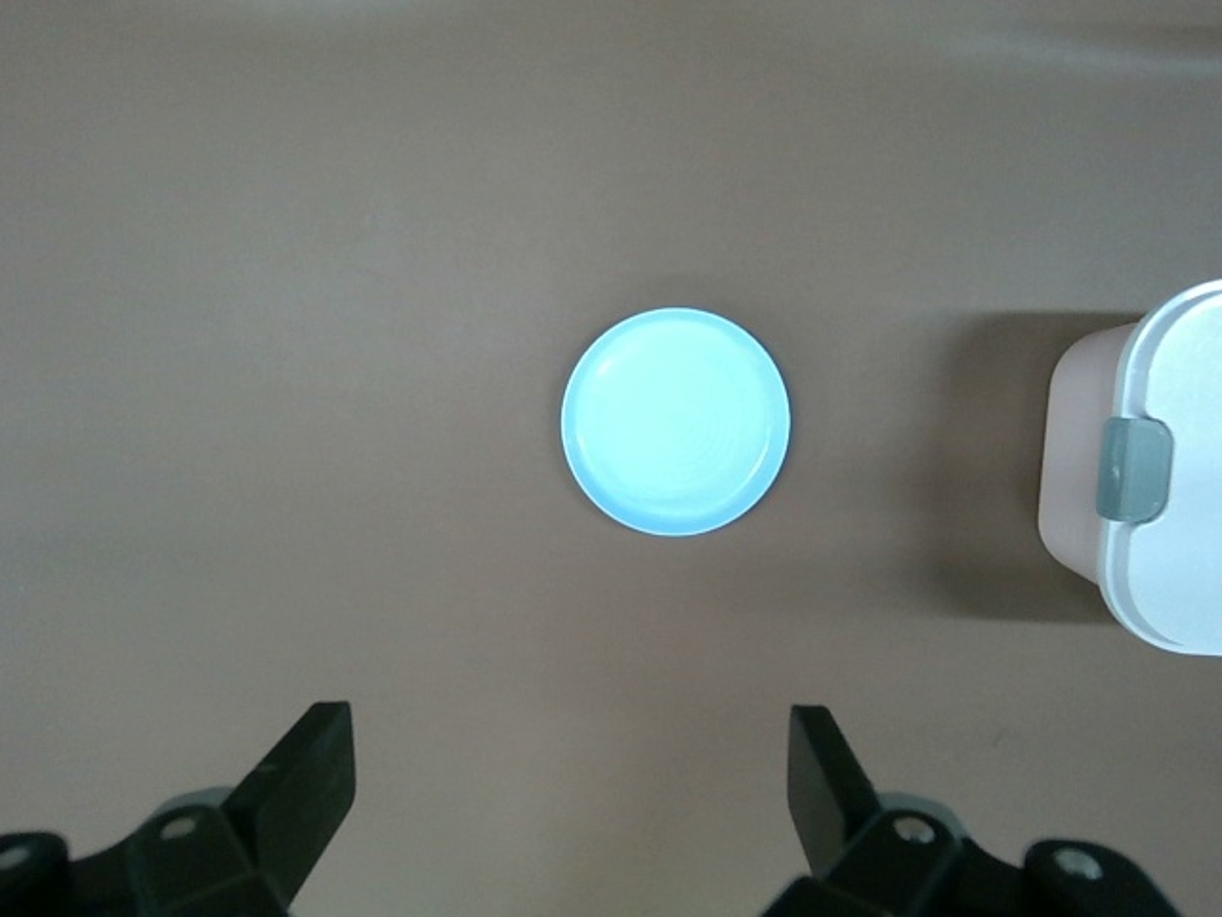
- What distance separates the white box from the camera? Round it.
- 46 cm
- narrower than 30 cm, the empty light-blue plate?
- Yes
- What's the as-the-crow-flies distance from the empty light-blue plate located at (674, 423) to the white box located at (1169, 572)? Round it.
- 35 cm
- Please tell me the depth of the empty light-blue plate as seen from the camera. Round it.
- 61 cm
